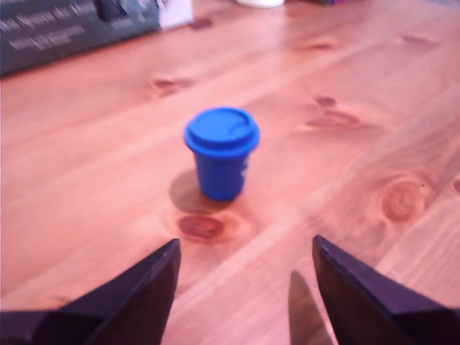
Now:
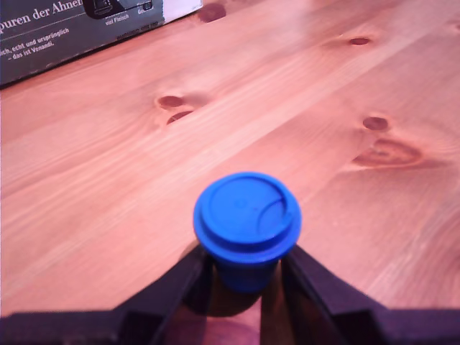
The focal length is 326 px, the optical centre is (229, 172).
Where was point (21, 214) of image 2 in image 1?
[43, 151]
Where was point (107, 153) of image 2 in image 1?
[111, 115]
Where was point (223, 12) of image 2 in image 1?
[210, 25]
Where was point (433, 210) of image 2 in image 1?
[362, 155]
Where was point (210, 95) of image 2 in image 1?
[196, 80]
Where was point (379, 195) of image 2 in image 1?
[322, 145]
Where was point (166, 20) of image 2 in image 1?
[162, 28]
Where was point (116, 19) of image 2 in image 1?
[121, 23]
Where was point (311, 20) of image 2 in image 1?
[283, 31]
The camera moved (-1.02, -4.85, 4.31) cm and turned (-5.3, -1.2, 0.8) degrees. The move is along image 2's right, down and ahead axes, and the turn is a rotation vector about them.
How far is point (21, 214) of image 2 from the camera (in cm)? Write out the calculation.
Same point in image 1: (43, 151)
Lens distortion: small
Without the rotation = (43, 151) rotated by (5.3, 1.2, -0.8) degrees = (50, 123)
Disparity in y = 123 − 214 = -91 px
Pixels from centre = 123 − 172 = -49 px
Depth = (focal length × move down − pixels from centre × move ahead) / disparity = (326 × (-4.85) − (-49) × 4.31) / (-91) = (-1581.1 − (-211.19)) / (-91) = -1369.91 / (-91) = 15.1 cm
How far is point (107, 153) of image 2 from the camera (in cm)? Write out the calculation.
Same point in image 1: (111, 115)
Lens distortion: small
Without the rotation = (111, 115) rotated by (5.3, 1.2, -0.8) degrees = (115, 86)
Disparity in y = 86 − 153 = -67 px
Pixels from centre = 86 − 172 = -86 px
Depth = (focal length × move down − pixels from centre × move ahead) / disparity = (326 × (-4.85) − (-86) × 4.31) / (-67) = (-1581.1 − (-370.66)) / (-67) = -1210.44 / (-67) = 18.1 cm
